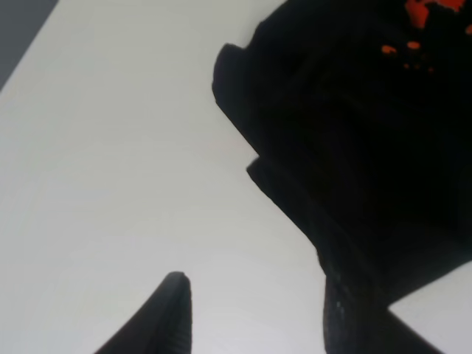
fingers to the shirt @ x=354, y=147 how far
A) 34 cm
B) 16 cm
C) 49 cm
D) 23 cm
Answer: B)
